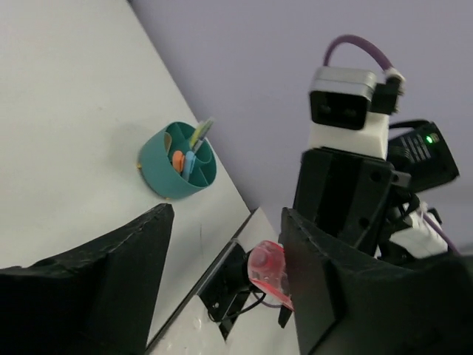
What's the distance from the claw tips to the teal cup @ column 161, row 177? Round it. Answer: About 43 cm
